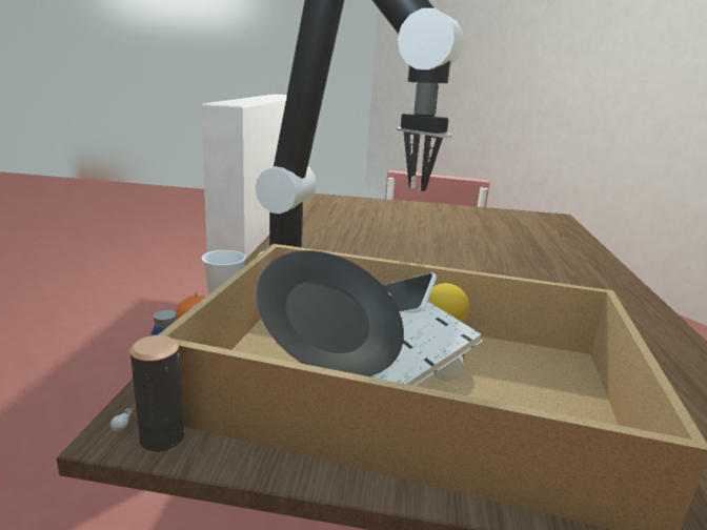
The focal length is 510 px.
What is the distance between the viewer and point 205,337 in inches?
28.65

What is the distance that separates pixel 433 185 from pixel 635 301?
1115 mm

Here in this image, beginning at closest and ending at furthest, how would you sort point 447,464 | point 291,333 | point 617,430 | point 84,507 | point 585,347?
point 617,430, point 447,464, point 291,333, point 585,347, point 84,507

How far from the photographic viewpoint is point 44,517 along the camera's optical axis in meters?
1.419

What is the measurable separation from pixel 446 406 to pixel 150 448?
350 millimetres

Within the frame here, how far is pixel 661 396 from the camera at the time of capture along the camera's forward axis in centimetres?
59.4

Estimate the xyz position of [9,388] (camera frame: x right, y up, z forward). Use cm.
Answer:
(-136.3, -49.1, 195.7)

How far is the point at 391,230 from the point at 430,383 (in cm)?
80.3

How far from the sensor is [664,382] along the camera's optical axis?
1.987 feet

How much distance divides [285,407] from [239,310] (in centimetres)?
27.5

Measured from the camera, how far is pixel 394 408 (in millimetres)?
564

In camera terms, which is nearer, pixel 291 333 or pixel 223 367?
pixel 223 367

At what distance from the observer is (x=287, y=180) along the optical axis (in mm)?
1046

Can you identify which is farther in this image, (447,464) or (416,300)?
(416,300)

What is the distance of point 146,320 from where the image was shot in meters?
2.560

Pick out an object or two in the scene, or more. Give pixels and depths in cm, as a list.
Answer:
- plate (329, 312): 72.9 cm
- can (158, 392): 57.0 cm
- bulb (121, 421): 62.2 cm

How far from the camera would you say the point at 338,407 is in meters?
0.581

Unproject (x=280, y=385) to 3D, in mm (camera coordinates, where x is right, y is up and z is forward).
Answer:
(-86, -140, 590)
